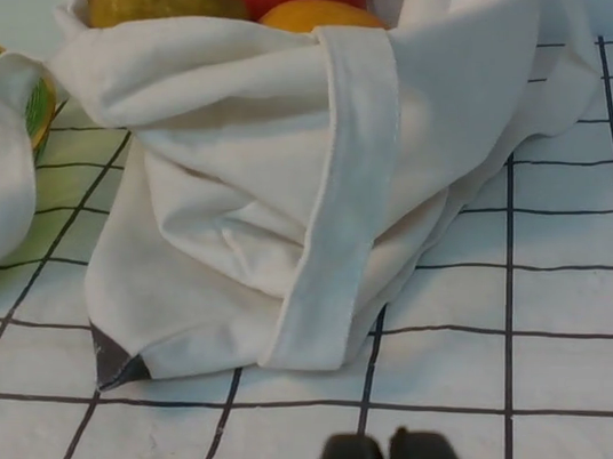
What distance separates the spot at pixel (186,94) from the camera? I need it in millimetres. A rough figure will do. 385
I'm trying to figure out if the spot at pixel (90,207) or the bag near (283,155) is closer to the camera. Which? bag near (283,155)
distance the spot at pixel (215,425) and the bag near (283,155)
I need it in millimetres. A rough figure will do. 102
How much more remote from the camera is the spot at pixel (594,55) than the spot at pixel (484,58)? I need it in millimetres. A rough figure will do. 123
Give the depth of the spot at pixel (144,283) relative to the camera. I need it in millimetres. A rough figure will do. 383
Not the pixel distance, the real one: how far is the spot at pixel (594,55) from the spot at pixel (484,58)? I need it in millimetres. A rough figure will do. 148
